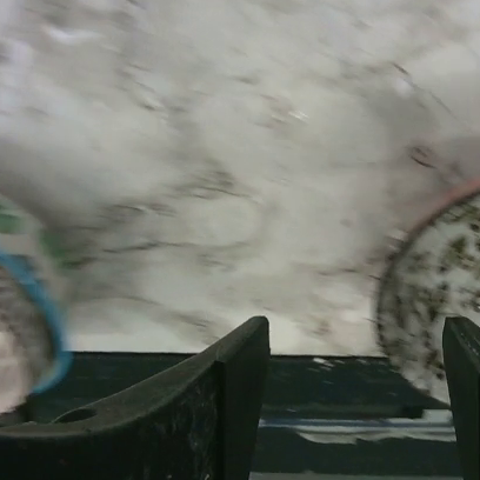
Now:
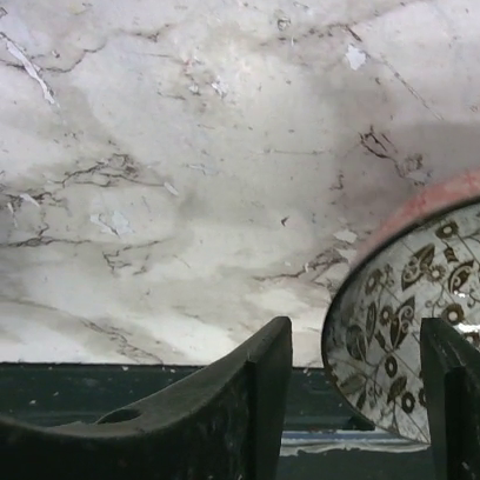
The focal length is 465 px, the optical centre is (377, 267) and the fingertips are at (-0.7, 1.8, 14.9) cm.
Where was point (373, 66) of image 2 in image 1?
[418, 94]
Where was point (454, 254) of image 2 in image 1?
out of view
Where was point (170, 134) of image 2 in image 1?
[258, 155]
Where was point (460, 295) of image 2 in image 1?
out of view
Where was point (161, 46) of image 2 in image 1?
[256, 87]
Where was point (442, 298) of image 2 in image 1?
[472, 284]
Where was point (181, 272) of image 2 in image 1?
[261, 269]
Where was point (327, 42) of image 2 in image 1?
[381, 77]
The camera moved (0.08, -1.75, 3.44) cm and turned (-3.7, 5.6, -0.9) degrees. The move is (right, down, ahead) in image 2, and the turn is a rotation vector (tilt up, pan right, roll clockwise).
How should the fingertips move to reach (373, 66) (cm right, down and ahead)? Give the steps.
Match in image 1: (418, 94)
Lens distortion: small
Corrected for the turn = (418, 94) rotated by (3.7, -5.6, 0.9) degrees = (376, 60)
Disparity in y = 60 - 66 = -6 px, too small to triangulate
Depth by eye ≈ 14.2 cm
Right of the camera = (x - centre x) · depth / focal length = (373 - 377) · 14.2 / 465 = -0.1 cm
Down from the camera = (y - centre y) · depth / focal length = (66 - 267) · 14.2 / 465 = -6.1 cm
Offset = (right, down, depth) - fingertips = (-0.1, -6.1, 14.2) - (-0.7, 1.8, 14.9) = (0.6, -7.9, -0.7) cm
Between the fingers? no
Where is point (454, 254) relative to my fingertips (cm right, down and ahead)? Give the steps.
Match in image 1: out of view, so can't triangulate
Depth by eye ≈ 17.9 cm
Right of the camera = (x - centre x) · depth / focal length = (454 - 377) · 17.9 / 465 = 3.0 cm
Down from the camera = (y - centre y) · depth / focal length = (254 - 267) · 17.9 / 465 = -0.5 cm
Offset = (right, down, depth) - fingertips = (3.0, -0.5, 17.9) - (-0.7, 1.8, 14.9) = (3.7, -2.3, 3.0) cm
Between the fingers? no
